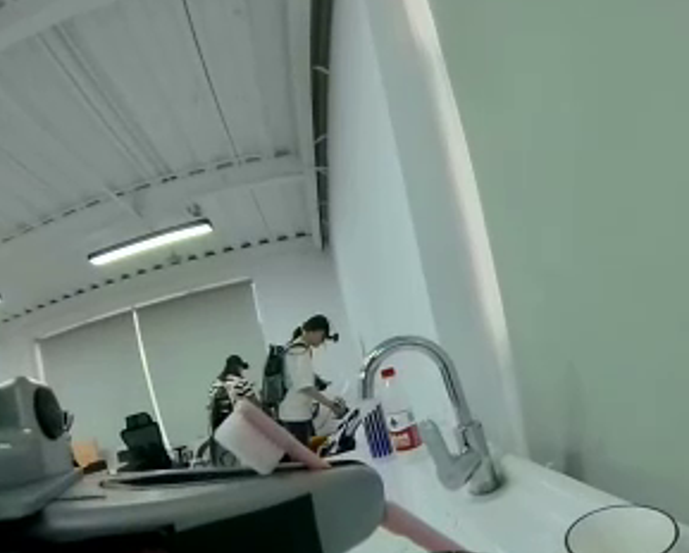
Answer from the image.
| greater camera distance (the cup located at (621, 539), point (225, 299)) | Point (225, 299) |
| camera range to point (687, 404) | 0.29 m |
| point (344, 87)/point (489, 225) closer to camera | Point (489, 225) |
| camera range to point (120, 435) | 3.78 m |
